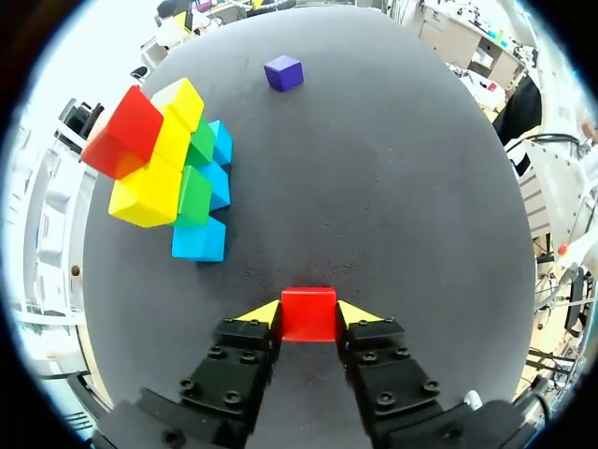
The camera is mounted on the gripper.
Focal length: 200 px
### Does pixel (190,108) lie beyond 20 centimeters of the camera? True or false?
False.

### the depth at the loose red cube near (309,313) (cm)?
10.4 centimeters.

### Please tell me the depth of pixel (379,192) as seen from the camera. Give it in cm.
14.5 centimeters.

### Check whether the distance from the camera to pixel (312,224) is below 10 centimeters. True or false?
False.

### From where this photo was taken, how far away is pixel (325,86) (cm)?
17.9 centimeters.

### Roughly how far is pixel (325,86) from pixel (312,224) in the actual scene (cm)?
16.2 centimeters.

